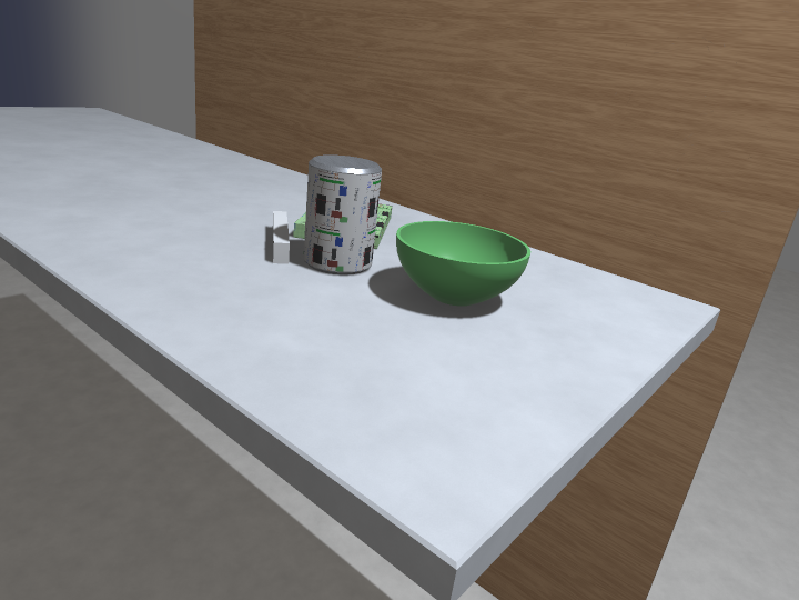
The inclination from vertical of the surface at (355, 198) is 0 degrees.
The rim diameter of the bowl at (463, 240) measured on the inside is 4.9 inches.
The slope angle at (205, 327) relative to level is 0 degrees.
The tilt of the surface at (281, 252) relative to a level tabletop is 90 degrees.
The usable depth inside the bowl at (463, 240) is 2.1 inches.
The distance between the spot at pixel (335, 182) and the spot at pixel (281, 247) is 3.7 inches.
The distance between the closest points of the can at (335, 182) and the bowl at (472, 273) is 1.3 inches.
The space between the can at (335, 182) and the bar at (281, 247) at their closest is 0.6 inches.
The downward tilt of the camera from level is 23 degrees.
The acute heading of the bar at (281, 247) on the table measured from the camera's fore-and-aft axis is 14 degrees.
